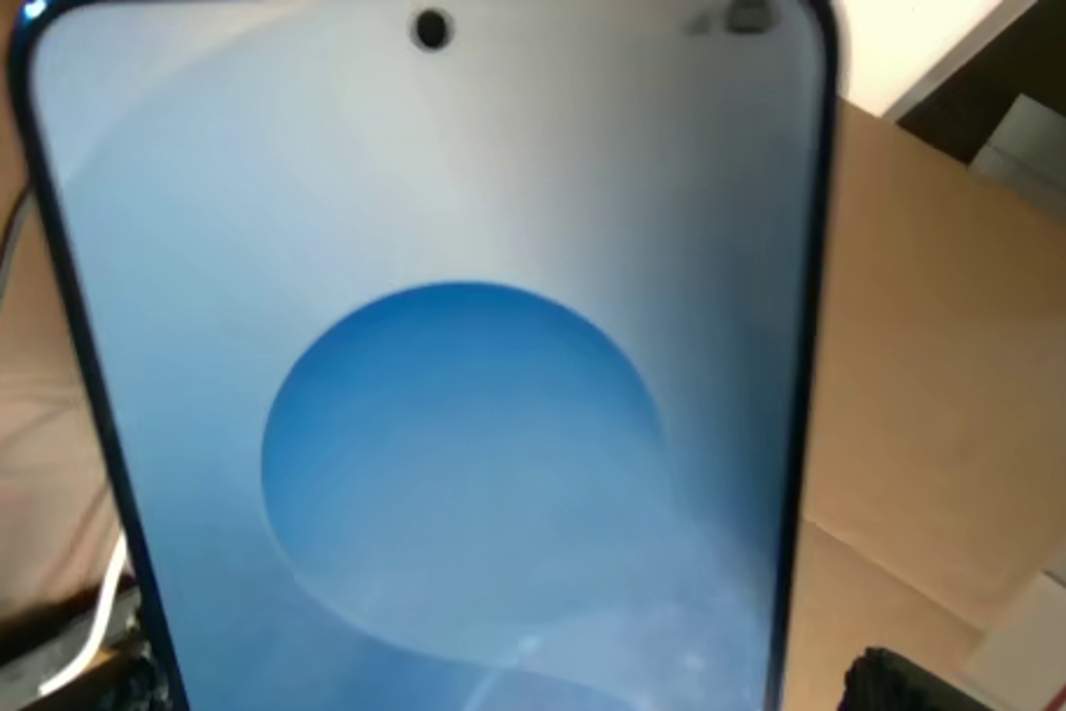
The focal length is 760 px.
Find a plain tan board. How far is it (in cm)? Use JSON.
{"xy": [1013, 346], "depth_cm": 77.8}
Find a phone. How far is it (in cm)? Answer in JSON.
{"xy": [500, 583], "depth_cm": 8.7}
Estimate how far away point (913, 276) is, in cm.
79.5
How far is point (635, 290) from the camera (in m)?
0.075
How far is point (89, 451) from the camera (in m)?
0.514
